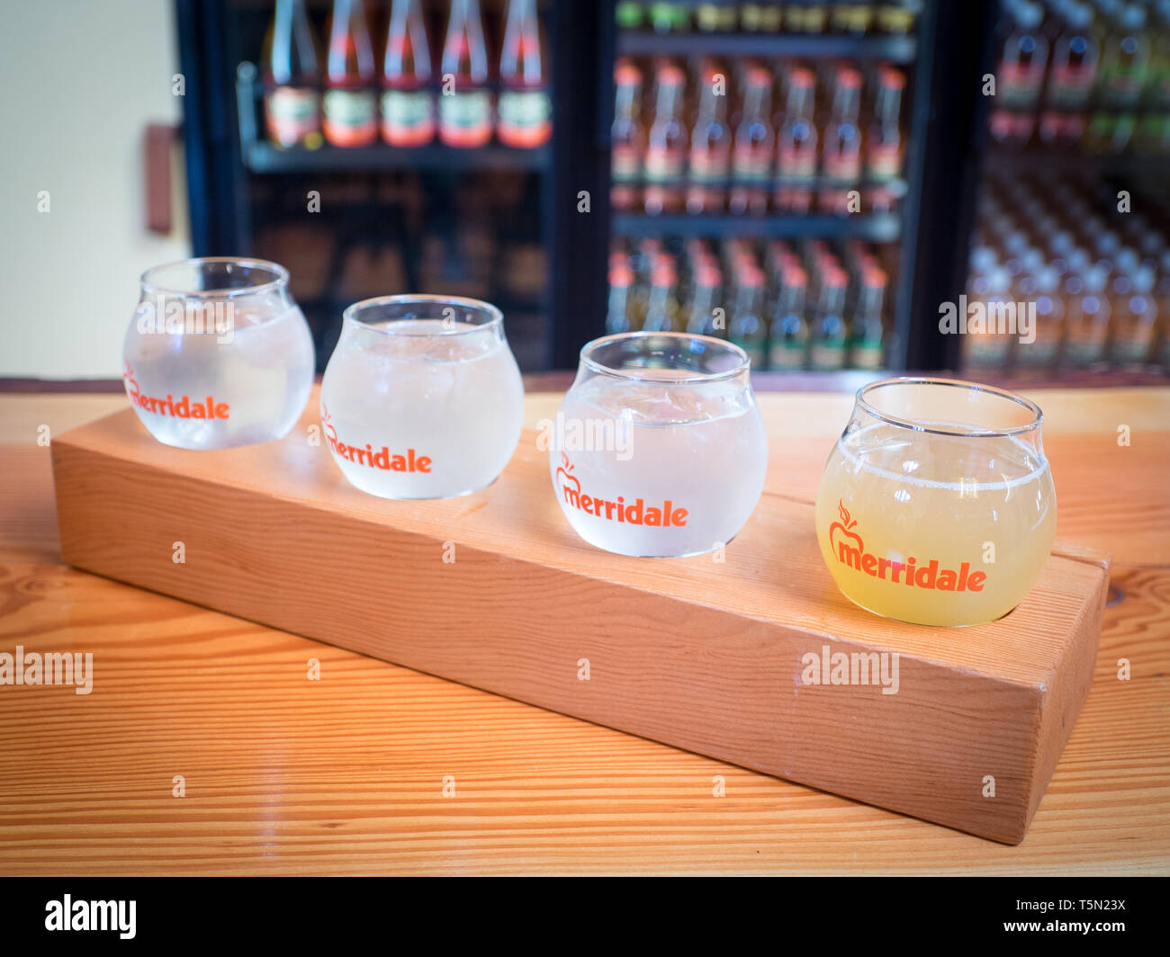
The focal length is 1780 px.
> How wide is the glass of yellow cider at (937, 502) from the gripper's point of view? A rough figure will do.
Just about 7 cm.
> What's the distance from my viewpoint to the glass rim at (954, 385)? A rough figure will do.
It's roughly 57 cm from the lens.
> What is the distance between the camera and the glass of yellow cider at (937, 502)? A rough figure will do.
Its depth is about 53 cm.
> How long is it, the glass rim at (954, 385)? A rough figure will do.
Best guess, 6 cm.
